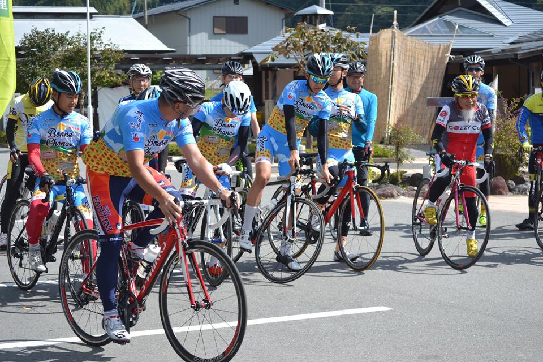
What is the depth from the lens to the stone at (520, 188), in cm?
1414.8
